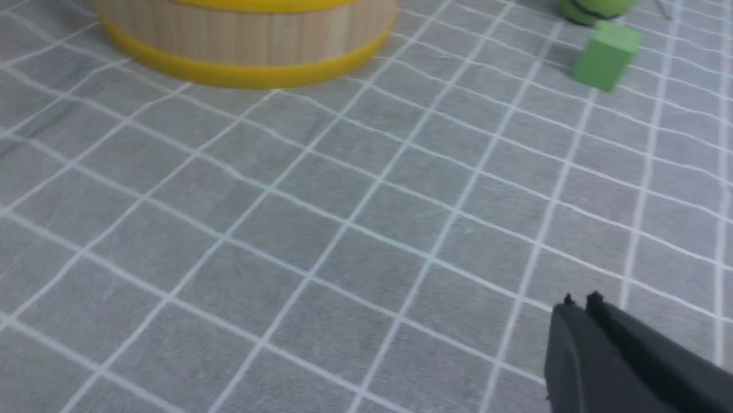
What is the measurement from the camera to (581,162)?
33.6 centimetres

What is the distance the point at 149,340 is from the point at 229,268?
1.84 inches

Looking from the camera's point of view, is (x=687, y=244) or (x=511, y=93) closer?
(x=687, y=244)

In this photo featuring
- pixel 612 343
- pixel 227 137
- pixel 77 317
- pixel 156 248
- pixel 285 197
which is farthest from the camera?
pixel 227 137

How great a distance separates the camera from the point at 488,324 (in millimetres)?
244

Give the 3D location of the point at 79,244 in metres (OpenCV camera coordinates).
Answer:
(-0.140, 0.013, 0.246)

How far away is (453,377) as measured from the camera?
22.4 centimetres

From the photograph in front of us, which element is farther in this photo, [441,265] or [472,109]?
[472,109]

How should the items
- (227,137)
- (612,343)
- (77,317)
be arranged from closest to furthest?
(612,343)
(77,317)
(227,137)

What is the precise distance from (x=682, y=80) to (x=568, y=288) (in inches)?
10.36

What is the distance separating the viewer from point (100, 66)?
336 millimetres

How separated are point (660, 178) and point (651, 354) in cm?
28.6

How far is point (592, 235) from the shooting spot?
29.2cm

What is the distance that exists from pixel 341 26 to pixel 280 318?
199 mm

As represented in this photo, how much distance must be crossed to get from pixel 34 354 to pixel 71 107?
0.161 metres

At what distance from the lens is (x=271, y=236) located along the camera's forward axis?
263 mm

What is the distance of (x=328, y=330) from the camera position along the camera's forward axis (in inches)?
9.13

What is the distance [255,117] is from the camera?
32.3 cm

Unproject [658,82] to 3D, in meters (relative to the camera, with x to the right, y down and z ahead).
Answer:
(0.223, -0.106, 0.415)

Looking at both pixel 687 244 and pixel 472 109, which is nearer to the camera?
pixel 687 244

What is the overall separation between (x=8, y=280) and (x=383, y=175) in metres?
0.189

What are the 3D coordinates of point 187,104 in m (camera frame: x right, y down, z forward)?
(-0.118, -0.069, 0.323)

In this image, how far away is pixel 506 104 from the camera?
14.52 inches
